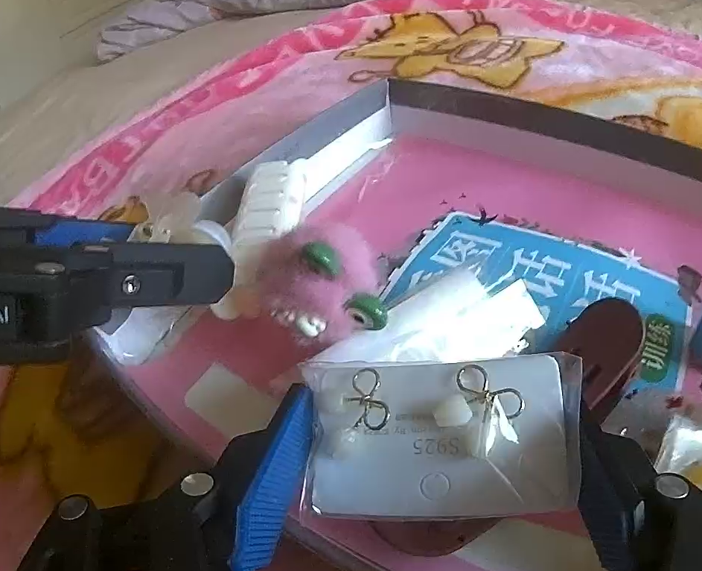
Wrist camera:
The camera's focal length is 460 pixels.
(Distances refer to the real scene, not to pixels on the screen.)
Query: Work out how far point (214, 253) is from point (430, 137). A rough figure will do.
Result: 178 millimeters.
Query: Could you estimate how far point (214, 253) is from the camera? A rough figure will do.
Result: 137 millimeters.
Query: Where along the depth axis is point (214, 171), counting from the camera? A rough figure will do.
Result: 277 millimeters.
Query: Point (287, 525) and point (214, 171): distance? A rough figure will do.
Result: 233 millimeters.
Query: Range to point (487, 373)? A rough figure will do.
Result: 104 millimeters.
Query: Which is the more distant of point (627, 344) and point (589, 438)?
Result: Point (627, 344).
